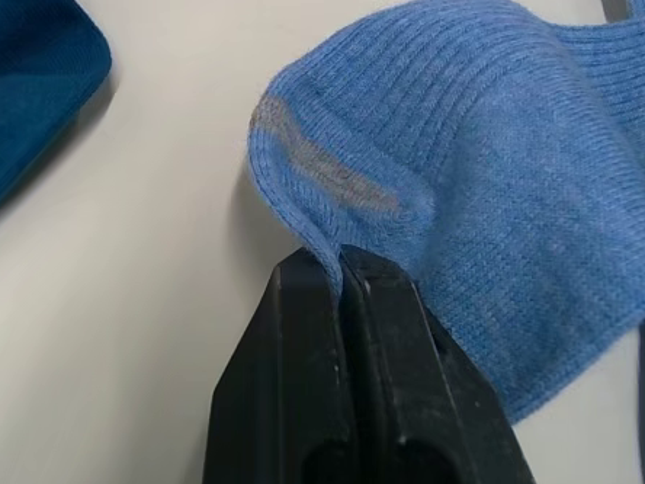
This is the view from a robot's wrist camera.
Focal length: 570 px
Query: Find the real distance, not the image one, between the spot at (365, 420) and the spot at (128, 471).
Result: 0.054m
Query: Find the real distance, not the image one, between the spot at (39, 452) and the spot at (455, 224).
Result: 0.082m
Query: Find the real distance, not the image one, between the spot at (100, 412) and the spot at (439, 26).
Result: 0.093m
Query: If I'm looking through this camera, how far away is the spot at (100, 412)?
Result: 0.103m
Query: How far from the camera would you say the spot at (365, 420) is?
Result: 0.065m
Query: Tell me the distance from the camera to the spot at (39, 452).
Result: 0.100m
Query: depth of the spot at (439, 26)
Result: 0.105m
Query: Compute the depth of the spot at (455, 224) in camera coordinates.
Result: 0.098m
